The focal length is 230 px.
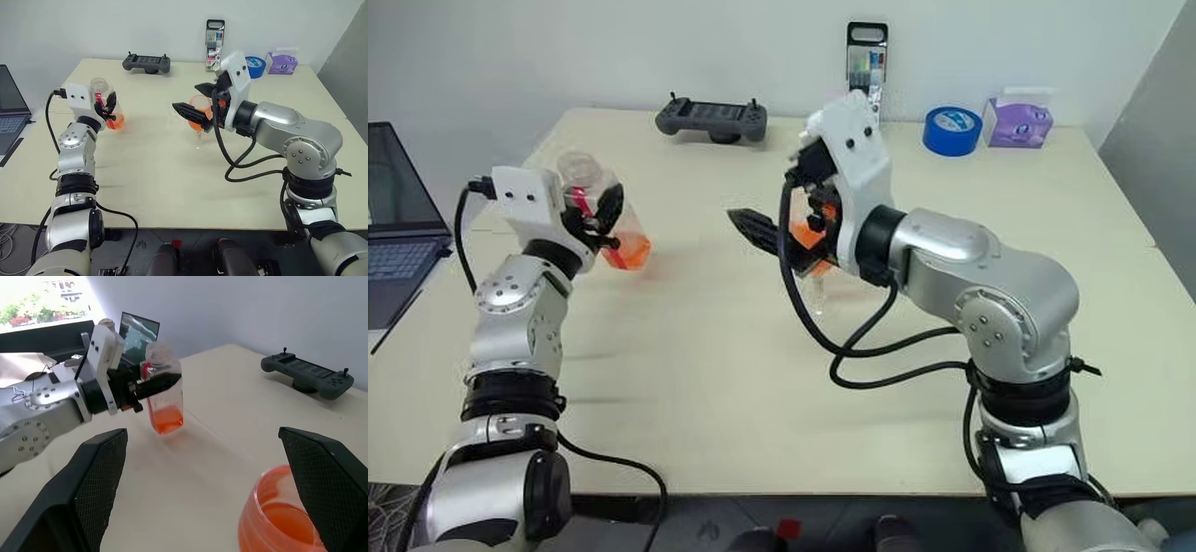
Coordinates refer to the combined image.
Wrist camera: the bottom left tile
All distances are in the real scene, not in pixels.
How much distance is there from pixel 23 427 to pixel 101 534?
237 mm

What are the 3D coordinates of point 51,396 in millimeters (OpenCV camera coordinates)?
(-163, -22, 280)

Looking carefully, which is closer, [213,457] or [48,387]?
[48,387]

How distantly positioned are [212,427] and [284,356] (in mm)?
305

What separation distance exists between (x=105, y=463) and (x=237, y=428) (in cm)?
40.7

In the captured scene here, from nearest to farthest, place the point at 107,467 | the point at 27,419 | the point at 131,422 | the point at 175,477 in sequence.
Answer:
the point at 107,467
the point at 27,419
the point at 175,477
the point at 131,422

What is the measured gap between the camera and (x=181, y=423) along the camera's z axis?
43.8 centimetres

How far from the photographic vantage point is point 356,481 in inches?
2.38

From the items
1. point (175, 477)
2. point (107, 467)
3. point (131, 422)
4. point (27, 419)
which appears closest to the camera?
point (107, 467)

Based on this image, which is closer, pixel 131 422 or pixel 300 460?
pixel 300 460

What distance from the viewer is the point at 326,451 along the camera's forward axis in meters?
0.072

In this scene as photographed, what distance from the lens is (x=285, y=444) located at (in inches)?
3.94

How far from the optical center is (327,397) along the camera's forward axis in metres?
0.480

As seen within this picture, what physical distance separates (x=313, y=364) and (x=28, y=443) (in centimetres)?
61.7

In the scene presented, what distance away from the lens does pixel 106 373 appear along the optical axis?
291 mm

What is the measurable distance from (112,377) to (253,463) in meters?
0.264

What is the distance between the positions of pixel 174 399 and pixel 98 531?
0.325m

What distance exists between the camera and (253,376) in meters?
0.635

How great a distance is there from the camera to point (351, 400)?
20.44 inches

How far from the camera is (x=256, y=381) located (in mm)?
616

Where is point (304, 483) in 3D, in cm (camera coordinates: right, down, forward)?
(4.5, 2.6, 8.5)

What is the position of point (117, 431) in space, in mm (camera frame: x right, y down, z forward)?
(-28, 7, 98)
